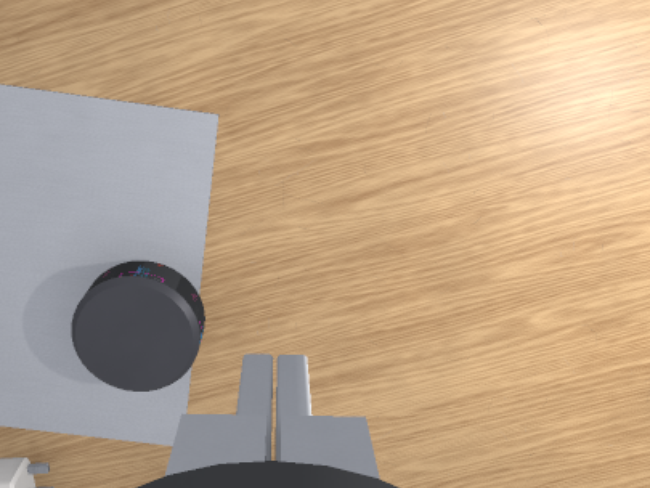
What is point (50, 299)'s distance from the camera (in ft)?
1.455

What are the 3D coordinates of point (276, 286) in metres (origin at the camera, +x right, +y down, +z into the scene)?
(-0.034, 0.030, 0.451)

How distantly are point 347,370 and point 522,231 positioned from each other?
0.518ft

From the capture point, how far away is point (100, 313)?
41.1 centimetres

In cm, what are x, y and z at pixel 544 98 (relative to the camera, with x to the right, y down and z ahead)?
(14.0, -9.3, 41.5)

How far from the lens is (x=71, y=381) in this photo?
1.532 ft

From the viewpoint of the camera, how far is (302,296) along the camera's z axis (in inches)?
17.91

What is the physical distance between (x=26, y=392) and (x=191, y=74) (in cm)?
26.5

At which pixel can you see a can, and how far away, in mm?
(138,326), 416 mm

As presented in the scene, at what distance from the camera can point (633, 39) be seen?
0.405 metres

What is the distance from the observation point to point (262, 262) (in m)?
0.445

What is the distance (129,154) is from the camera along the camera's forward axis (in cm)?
41.1

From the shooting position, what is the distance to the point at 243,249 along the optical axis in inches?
17.34
